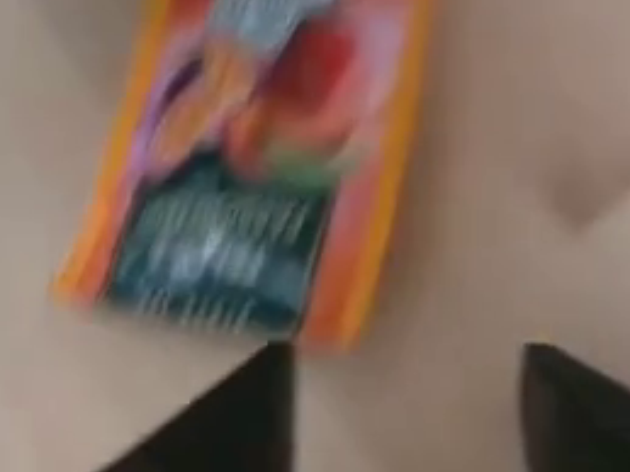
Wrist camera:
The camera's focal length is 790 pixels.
the point at (x=225, y=232) z distance from camera: 0.132m.
the point at (x=439, y=254) depth from viewpoint: 0.128m.
the point at (x=611, y=105) → the point at (x=602, y=212) length: 0.018m.
